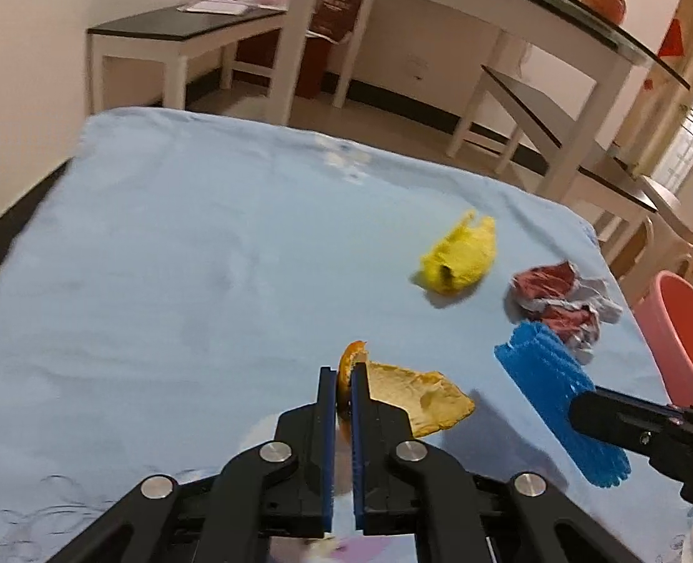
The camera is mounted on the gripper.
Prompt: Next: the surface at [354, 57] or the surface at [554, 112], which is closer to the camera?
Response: surface at [554, 112]

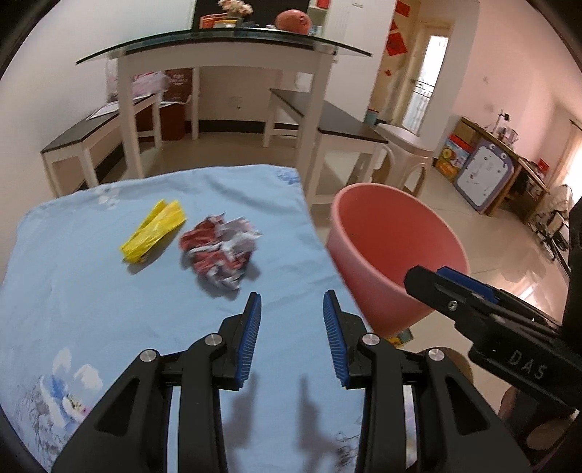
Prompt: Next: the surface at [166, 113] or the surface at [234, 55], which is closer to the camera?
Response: surface at [234, 55]

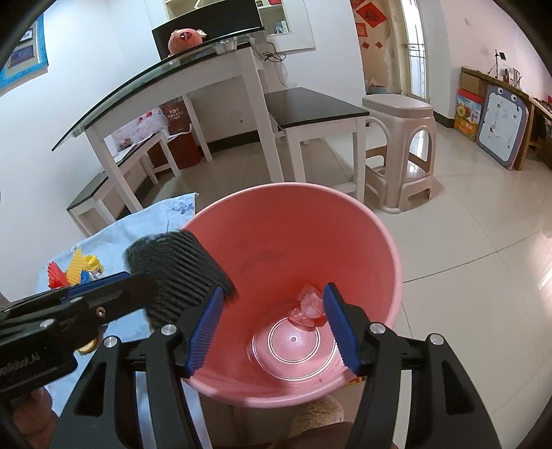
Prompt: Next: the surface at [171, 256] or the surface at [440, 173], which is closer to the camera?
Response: surface at [171, 256]

